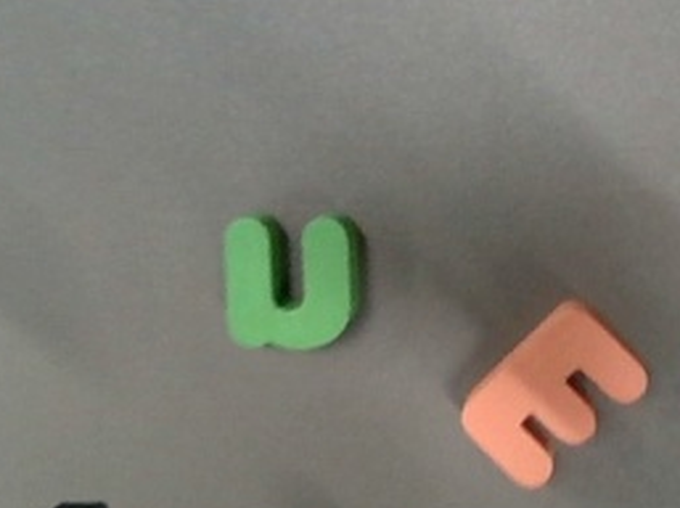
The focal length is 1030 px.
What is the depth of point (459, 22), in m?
0.186
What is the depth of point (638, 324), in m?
0.189
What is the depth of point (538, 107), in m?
0.186
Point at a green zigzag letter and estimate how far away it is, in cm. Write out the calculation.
Location: (263, 313)
Edges: (226, 283), (361, 283)
Apparent size = 361 - 226 = 135 px
True size ≈ 2.5 cm
Depth = focal length × true size / apparent size = 1030 × 2.5 / 135 = 19.1 cm
